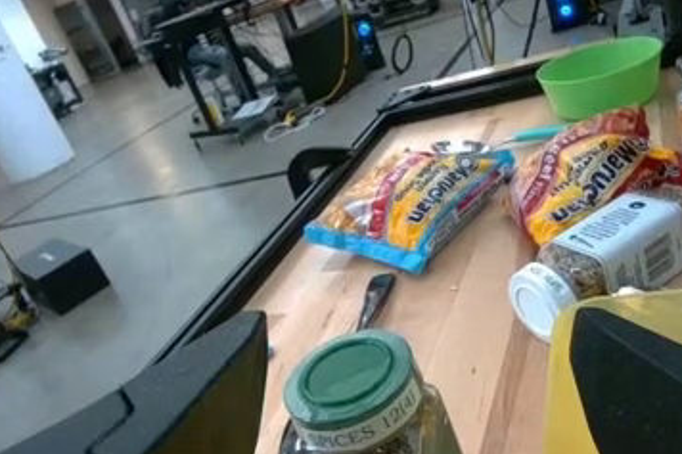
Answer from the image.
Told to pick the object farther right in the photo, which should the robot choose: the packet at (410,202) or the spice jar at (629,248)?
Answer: the spice jar
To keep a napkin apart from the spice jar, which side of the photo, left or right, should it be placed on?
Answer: left
